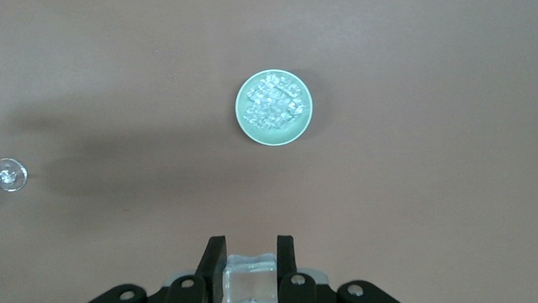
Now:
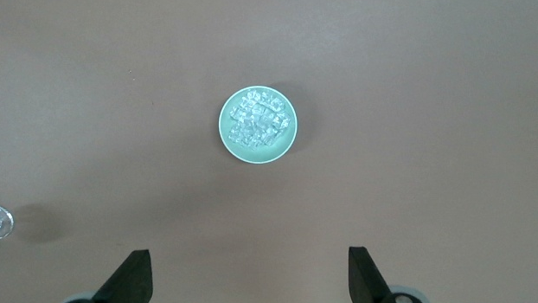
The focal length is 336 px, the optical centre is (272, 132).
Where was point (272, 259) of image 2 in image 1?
[271, 240]
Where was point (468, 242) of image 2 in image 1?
[463, 245]
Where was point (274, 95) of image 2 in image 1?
[292, 81]
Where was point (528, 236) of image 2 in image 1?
[523, 245]
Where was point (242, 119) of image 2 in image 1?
[258, 101]
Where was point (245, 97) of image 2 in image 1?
[263, 79]
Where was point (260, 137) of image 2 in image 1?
[274, 120]
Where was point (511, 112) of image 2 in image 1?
[521, 122]
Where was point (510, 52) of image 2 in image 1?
[528, 63]
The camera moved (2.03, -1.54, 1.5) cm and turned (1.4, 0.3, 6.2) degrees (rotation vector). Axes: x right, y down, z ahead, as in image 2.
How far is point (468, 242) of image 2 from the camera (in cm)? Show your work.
Match in image 1: (463, 245)
Lens distortion: small
With the camera's turn undone = (463, 245) rotated by (-1.4, -0.3, -6.2) degrees = (474, 232)
Parallax in y = 232 - 242 = -10 px
Pixels from centre = 232 - 132 = 100 px
Depth = (focal length × move down - pixels from centre × move ahead) / parallax = (336 × (-1.54) - 100 × 1.5) / (-10) = (-517.44 - 150) / (-10) = -667.44 / (-10) = 66.7 cm
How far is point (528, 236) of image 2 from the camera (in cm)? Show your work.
Match in image 1: (523, 245)
Lens distortion: small
With the camera's turn undone = (523, 245) rotated by (-1.4, -0.3, -6.2) degrees = (533, 226)
Parallax in y = 226 - 236 = -10 px
Pixels from centre = 226 - 132 = 94 px
Depth = (focal length × move down - pixels from centre × move ahead) / parallax = (336 × (-1.54) - 94 × 1.5) / (-10) = (-517.44 - 141) / (-10) = -658.44 / (-10) = 65.8 cm
